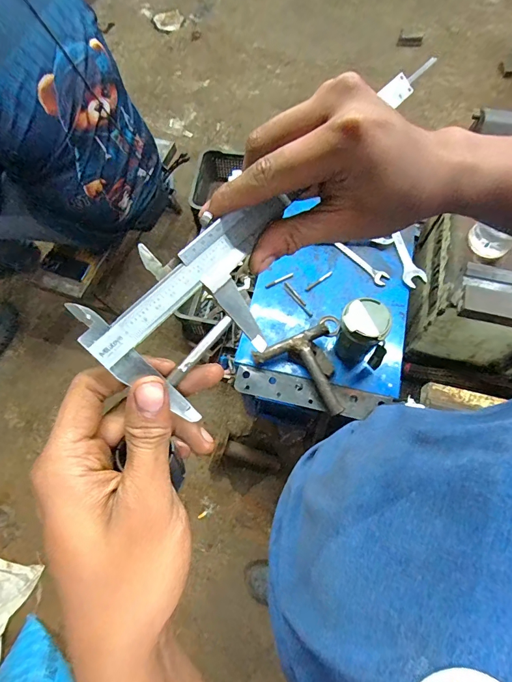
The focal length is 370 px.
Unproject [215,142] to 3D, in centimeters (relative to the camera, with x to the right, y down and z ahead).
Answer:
(-20.5, -99.8, 188.5)

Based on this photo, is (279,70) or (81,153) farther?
(279,70)

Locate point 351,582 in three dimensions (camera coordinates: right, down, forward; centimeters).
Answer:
(6.5, 16.4, 25.5)

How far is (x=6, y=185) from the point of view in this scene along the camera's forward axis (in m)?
1.05

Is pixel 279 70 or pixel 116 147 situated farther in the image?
pixel 279 70

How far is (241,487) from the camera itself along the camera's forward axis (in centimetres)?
133.6

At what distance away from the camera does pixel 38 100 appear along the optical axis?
2.906 feet

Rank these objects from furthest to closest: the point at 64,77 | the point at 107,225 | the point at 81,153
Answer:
the point at 107,225
the point at 81,153
the point at 64,77

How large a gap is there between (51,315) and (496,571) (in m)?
1.67

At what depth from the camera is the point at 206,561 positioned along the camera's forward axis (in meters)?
1.20

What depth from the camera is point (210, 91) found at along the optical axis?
1.98m

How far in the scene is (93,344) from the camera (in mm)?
177

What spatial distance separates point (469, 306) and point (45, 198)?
1145mm

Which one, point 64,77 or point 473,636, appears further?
point 64,77

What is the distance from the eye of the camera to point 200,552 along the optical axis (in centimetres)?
119.8

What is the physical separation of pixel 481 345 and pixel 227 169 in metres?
1.31

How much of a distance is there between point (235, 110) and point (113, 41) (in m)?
0.79

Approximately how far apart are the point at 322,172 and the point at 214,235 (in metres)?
0.06

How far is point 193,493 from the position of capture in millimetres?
1301

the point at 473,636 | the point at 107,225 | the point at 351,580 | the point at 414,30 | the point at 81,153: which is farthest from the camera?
the point at 414,30

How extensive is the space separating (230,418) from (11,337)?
0.94 metres

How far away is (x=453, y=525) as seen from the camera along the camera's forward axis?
21.7 cm

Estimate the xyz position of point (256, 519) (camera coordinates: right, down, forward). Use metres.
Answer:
(0.003, 0.613, 1.285)
